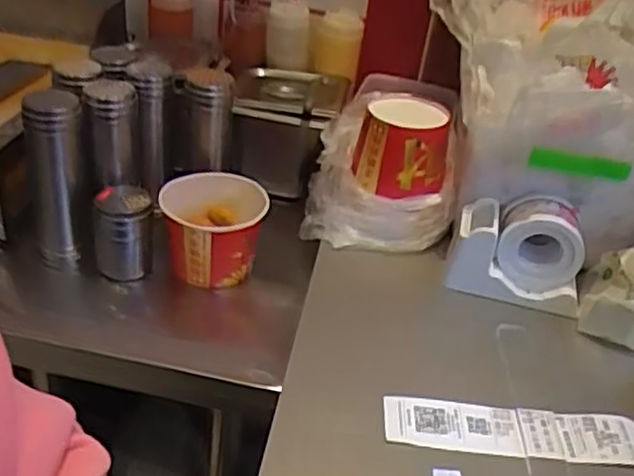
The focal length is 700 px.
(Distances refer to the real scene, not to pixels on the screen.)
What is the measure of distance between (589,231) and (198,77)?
0.52 m

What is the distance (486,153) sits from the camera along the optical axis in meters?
0.80

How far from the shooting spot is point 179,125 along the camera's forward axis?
91.7 centimetres

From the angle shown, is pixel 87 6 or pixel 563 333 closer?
pixel 563 333

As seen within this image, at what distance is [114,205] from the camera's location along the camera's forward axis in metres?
0.82

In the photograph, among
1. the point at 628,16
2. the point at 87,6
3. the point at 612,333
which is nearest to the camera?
the point at 612,333

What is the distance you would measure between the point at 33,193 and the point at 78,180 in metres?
0.06

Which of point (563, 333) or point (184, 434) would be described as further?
point (184, 434)

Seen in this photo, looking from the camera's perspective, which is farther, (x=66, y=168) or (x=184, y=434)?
(x=184, y=434)

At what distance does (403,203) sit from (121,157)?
35.3 cm

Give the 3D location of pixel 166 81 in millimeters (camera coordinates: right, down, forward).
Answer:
(-189, -197, 882)

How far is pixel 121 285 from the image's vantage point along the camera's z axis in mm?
842

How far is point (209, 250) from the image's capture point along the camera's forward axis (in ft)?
2.69

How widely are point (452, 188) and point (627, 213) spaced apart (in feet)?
0.66

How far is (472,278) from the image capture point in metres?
0.81

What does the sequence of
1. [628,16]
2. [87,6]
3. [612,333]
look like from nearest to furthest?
[612,333], [628,16], [87,6]

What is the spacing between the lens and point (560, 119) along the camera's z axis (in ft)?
2.37

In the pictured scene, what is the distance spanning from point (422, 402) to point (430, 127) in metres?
0.33

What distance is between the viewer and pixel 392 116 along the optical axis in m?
0.84

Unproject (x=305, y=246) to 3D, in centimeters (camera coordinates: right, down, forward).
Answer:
(-1.5, 1.1, 90.3)

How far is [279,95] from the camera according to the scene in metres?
1.01

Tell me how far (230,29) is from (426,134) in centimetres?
48.2

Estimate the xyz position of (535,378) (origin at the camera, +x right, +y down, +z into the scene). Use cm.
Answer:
(24.5, 15.8, 78.6)
